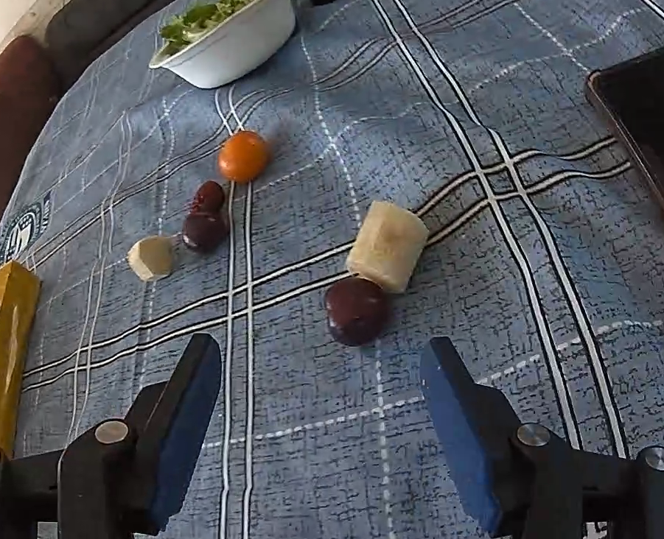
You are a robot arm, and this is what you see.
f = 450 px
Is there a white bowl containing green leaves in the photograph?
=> Yes, a white bowl containing green leaves is visible near the top of the photograph.
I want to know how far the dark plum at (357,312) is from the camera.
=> about 18.8 centimeters
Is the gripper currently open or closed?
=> The gripper is open.
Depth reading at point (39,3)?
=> about 140.1 centimeters
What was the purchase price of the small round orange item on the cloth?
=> The purchase price of the orange item cannot be determined from the photograph.
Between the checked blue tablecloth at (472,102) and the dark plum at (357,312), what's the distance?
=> about 13.3 centimeters
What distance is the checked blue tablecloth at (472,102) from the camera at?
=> about 22.8 centimeters
